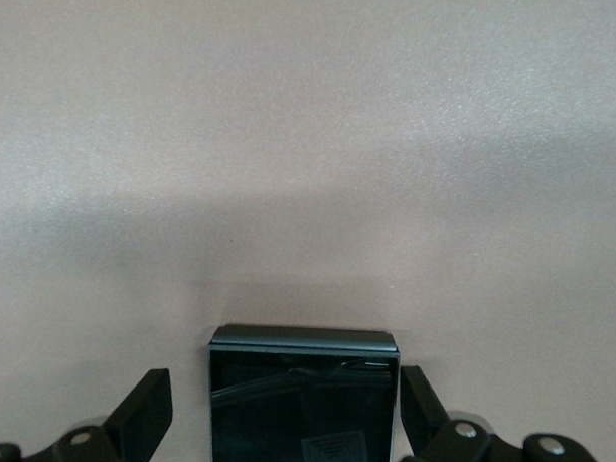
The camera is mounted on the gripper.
How long would a straight line from the point at (83,458) to the point at (382,213) be? [inches] 4.6 inches
How much distance separates the camera from the point at (442,350)? [inches] 6.1 inches
What's the z-distance of the point at (141,309) from the camera? [inches] 6.3 inches
From where the camera sits, does the point at (411,160) lie nearer than the point at (83,458)? Reply YES or NO. NO
Roughly how far is the point at (141,309) from the point at (370,431) in the actual scene? [inches] 4.0 inches
So how far away from us is the point at (370,431) in this picture? [inches] 5.6 inches
